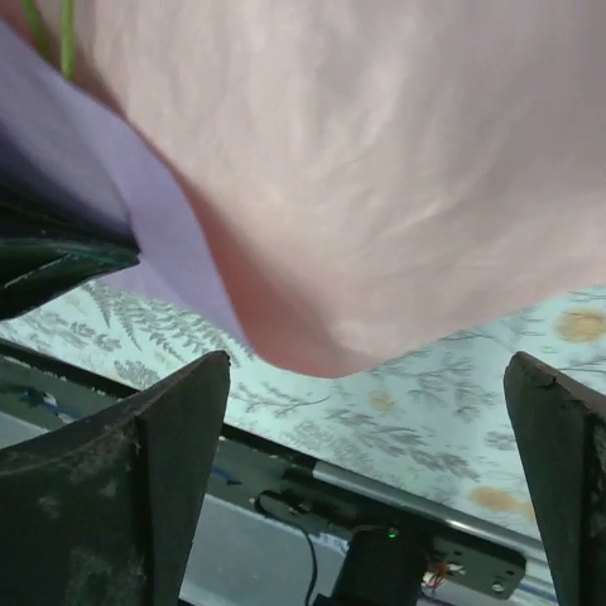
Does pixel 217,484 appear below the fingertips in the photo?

yes

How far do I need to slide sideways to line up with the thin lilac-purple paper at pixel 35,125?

left: 16 centimeters

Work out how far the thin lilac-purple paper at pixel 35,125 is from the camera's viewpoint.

24 centimeters

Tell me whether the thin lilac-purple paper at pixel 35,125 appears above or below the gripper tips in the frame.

above

